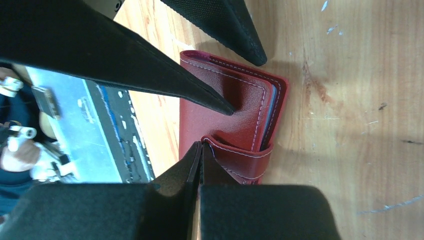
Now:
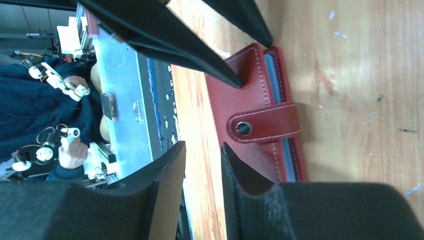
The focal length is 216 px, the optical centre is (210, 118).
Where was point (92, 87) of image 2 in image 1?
[21, 78]
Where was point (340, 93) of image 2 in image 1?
[334, 99]
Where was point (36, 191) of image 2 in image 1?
on the gripper
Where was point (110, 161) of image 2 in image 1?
[62, 163]
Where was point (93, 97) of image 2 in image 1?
[23, 91]
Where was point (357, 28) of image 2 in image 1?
[357, 24]
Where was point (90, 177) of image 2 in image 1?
[41, 181]
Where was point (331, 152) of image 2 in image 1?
[324, 160]
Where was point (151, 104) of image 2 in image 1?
[102, 103]
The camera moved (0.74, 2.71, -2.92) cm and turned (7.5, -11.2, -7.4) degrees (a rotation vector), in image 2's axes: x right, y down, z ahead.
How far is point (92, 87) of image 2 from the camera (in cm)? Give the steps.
Match in image 1: (21, 78)
Lens distortion: small
Without the rotation = (21, 78) rotated by (-7.5, 11.2, 7.4) degrees = (92, 92)
Parallax in y = 92 - 87 = 5 px, too small to triangulate
Depth by eye ≈ 100.9 cm
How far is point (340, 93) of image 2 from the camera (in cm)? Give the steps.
Match in image 1: (334, 99)
Lens distortion: small
Without the rotation = (334, 99) rotated by (-7.5, 11.2, 7.4) degrees = (398, 148)
Parallax in x = 398 - 340 = 58 px
Pixels from centre = 398 - 210 = 188 px
Depth = (focal length * move right - pixels from centre * move ahead) / parallax = (216 * 0.74 - 188 * (-2.92)) / 58 = (159.84 - (-548.96)) / 58 = 708.8 / 58 = 12.2 cm
